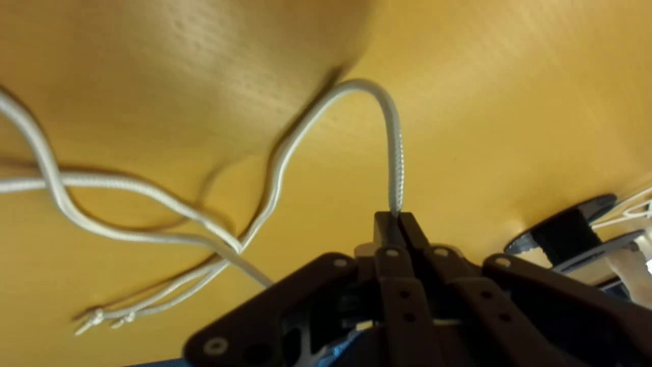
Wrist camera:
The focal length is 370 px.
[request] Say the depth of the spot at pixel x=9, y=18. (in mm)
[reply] 122 millimetres, roughly.
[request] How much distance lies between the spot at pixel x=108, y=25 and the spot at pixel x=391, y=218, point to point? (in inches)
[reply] approx 5.1 inches
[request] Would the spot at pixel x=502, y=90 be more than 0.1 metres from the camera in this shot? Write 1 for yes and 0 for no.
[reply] 1
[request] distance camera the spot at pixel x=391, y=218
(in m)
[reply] Its depth is about 0.160 metres.
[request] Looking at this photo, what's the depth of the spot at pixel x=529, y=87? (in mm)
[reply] Around 268 millimetres.
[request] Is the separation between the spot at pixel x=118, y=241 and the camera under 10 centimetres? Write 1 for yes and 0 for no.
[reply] 0
